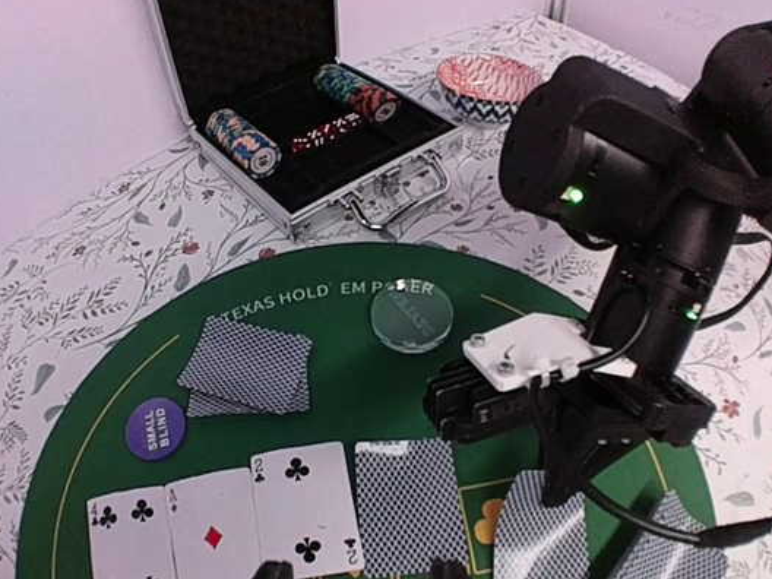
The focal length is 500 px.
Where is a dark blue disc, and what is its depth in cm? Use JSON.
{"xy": [157, 427], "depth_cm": 32.3}
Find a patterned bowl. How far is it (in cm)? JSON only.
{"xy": [489, 84], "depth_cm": 52.0}
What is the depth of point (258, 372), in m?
0.346
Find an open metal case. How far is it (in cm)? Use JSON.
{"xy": [299, 116], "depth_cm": 50.6}
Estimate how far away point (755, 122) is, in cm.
14.4
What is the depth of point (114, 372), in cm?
35.5
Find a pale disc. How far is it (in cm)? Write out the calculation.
Location: (411, 315)
Edges: (370, 316), (453, 316)
Span in pixels = 453 − 370 = 83 px
Real span ≈ 6.1 cm
Distance = focal length × real span / span in pixels = 500 × 6.1 / 83 = 36.7 cm
